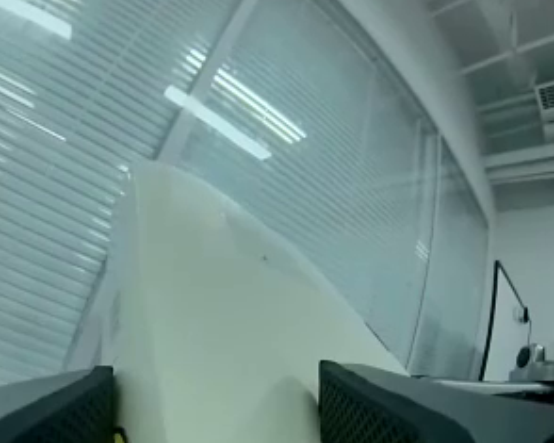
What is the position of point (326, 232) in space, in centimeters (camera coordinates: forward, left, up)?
(75.6, -13.1, -2.9)

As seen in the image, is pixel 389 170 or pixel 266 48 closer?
pixel 266 48

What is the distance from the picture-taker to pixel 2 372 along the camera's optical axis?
0.275m

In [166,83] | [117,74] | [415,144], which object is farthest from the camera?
[415,144]

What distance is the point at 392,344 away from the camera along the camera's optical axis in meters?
0.948

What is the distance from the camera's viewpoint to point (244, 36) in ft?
2.092

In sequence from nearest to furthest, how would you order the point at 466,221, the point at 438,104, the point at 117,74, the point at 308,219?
the point at 117,74, the point at 308,219, the point at 438,104, the point at 466,221

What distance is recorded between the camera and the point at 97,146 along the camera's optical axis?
15.95 inches

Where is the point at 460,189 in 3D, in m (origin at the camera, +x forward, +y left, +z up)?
(1.507, -1.015, 0.173)

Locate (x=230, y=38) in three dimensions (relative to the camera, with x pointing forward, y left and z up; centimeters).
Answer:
(60.7, 9.2, 43.7)

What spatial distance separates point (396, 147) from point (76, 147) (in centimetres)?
103.0

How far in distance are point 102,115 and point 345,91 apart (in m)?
0.734

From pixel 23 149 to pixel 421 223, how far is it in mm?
1258

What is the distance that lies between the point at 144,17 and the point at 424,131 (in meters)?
1.222

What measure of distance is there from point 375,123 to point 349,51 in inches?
10.47

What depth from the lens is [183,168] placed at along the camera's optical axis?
1.679ft

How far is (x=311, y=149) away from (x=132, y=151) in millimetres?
458

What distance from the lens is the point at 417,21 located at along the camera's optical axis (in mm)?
1421

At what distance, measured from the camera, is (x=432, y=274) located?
1169 millimetres

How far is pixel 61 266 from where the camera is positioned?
356 mm

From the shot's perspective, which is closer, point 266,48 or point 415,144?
point 266,48

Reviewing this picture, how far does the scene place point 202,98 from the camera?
54.8cm

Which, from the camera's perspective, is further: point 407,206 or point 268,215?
point 407,206
